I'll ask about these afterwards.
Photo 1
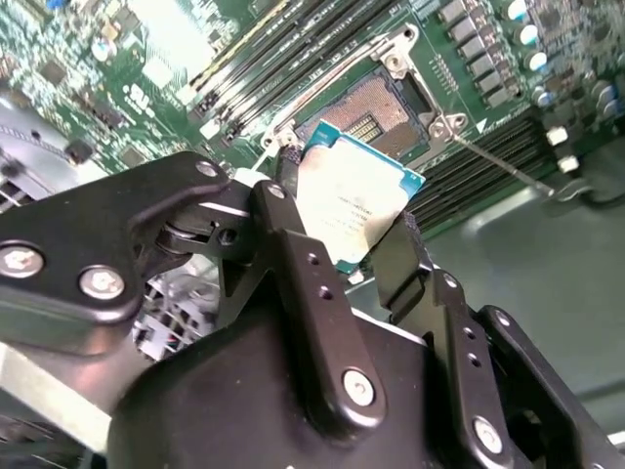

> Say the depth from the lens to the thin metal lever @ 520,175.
The thin metal lever @ 520,175 sits about 22.8 cm away.
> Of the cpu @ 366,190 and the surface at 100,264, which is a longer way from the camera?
The farther one is the cpu @ 366,190.
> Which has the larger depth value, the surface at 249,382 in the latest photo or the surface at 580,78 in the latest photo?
I think the surface at 580,78 in the latest photo.
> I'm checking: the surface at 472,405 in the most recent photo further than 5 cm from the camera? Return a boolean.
True
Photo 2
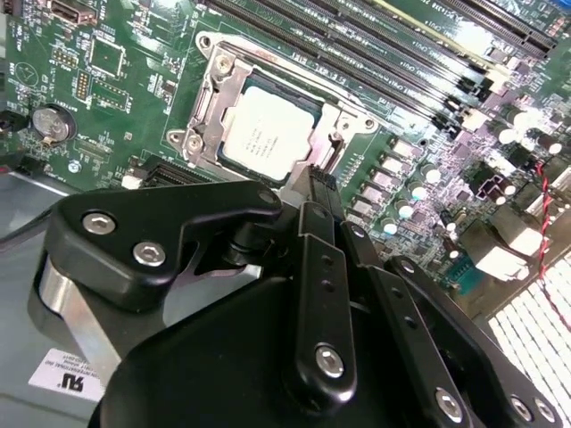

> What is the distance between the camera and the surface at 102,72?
Maybe 18.7 cm.
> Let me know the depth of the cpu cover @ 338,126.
18.4 cm from the camera.
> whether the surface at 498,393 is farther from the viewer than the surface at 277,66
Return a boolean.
False
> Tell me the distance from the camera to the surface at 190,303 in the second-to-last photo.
Roughly 33.3 cm.
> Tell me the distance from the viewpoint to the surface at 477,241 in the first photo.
24.1 cm or so.
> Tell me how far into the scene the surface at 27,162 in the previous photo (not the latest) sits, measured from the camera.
About 25.9 cm.
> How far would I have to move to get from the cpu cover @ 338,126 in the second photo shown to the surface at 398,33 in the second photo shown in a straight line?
My estimate is 5.1 cm.
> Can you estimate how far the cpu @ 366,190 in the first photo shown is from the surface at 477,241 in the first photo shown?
The distance is about 12.9 cm.
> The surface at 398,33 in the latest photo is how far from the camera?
Around 16.4 cm.
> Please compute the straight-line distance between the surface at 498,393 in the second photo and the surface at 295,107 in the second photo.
roughly 14.5 cm
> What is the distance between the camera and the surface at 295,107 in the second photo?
That's 18.0 cm.
